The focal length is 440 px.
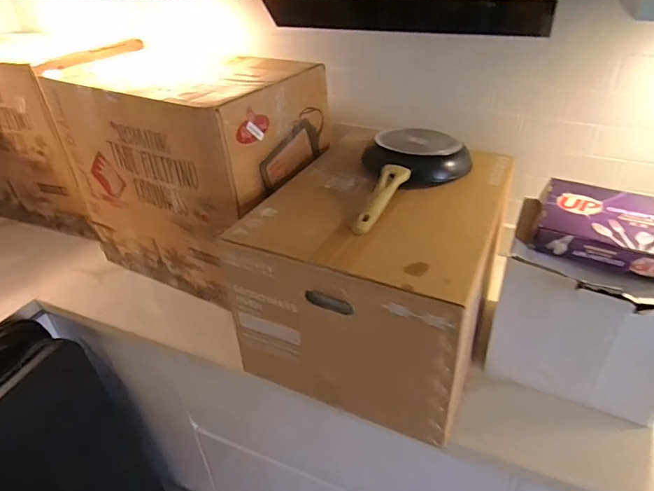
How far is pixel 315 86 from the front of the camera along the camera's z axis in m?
0.97

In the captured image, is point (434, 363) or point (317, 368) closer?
point (434, 363)

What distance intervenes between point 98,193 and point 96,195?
17mm

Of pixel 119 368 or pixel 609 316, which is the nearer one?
pixel 609 316

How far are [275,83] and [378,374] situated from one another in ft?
1.90

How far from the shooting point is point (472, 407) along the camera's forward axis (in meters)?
0.82

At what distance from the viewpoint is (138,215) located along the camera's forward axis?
1065 mm

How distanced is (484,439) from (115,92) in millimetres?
949

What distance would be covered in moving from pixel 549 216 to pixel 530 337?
0.719ft

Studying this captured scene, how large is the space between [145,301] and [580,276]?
3.278 ft

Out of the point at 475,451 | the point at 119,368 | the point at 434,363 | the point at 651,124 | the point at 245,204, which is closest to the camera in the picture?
the point at 434,363

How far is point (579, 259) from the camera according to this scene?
73.5 cm

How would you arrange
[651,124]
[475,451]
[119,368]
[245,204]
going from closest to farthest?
[475,451]
[245,204]
[651,124]
[119,368]

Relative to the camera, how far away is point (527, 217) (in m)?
0.79

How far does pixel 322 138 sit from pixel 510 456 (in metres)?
0.76

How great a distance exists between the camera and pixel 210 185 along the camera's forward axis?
0.88m

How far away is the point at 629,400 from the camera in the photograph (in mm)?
743

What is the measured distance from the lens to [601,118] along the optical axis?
1.07 meters

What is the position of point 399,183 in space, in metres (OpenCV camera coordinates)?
(0.139, -0.117, 0.825)

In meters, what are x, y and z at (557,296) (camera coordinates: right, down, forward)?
(0.386, 0.084, 0.724)

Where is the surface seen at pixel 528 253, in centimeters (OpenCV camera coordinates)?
(35.7, 1.3, 76.7)

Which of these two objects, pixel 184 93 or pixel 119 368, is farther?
pixel 119 368

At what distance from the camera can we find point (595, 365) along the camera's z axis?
747 millimetres
